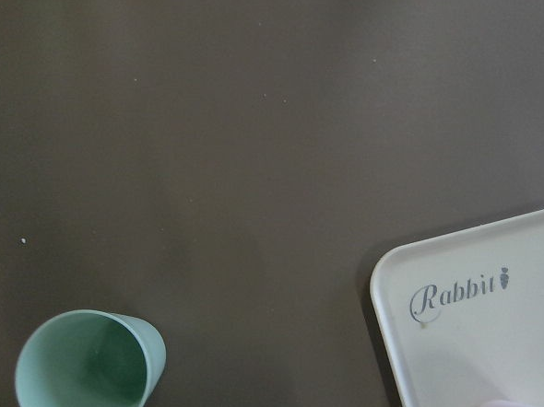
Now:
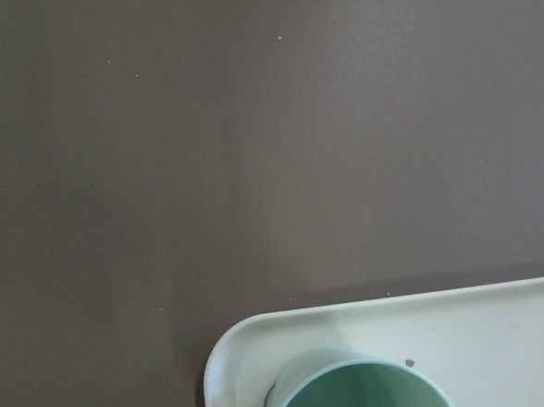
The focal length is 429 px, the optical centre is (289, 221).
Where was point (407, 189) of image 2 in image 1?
[481, 150]
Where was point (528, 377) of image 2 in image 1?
out of view
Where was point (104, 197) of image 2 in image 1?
[279, 185]
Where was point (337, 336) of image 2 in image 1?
[451, 257]
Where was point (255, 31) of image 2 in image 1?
[358, 58]
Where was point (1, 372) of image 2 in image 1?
[234, 307]
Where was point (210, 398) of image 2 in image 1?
[376, 303]
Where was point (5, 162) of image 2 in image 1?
[211, 171]
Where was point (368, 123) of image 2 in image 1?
[446, 109]
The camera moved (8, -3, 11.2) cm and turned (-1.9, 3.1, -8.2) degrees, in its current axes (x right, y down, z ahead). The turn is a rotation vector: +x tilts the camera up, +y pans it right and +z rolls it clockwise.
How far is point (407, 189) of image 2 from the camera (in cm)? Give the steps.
In image 1: (481, 150)
Lens distortion: small
Corrected for the turn = (481, 150) rotated by (1.9, -3.1, 8.2) degrees = (464, 163)
Disparity in x = 464 - 407 = 57 px
Pixels from centre = 464 - 289 = 175 px
Depth = (focal length * move right - pixels from centre * move ahead) / disparity = (429 * 8 - 175 * 11.2) / 57 = (3432 - 1960) / 57 = 1472 / 57 = 25.8 cm
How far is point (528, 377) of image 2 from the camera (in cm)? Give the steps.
In image 1: out of view, so can't triangulate
Depth by eye ≈ 25.1 cm
